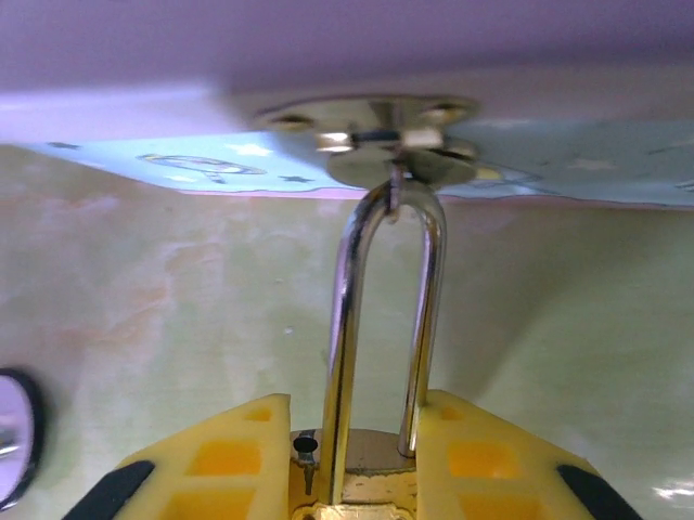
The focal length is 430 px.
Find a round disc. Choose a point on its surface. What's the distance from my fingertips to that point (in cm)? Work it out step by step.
Where the fingertips would meet: pixel (351, 392), depth ~ 9.5 cm
Round disc: pixel (23, 414), depth ~ 13.9 cm
Ahead = object depth - fingertip depth = 13.9 - 9.5 = 4.4 cm
Right of the fingertips ~ -10.7 cm
Down from the fingertips ~ 2.1 cm
Distance = sqrt(ahead**2 + right**2 + down**2) = sqrt(4.4**2 + (-10.7)**2 + 2.1**2) = 11.8 cm
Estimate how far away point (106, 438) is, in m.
0.135
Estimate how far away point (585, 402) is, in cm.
9.3
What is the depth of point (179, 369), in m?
0.127
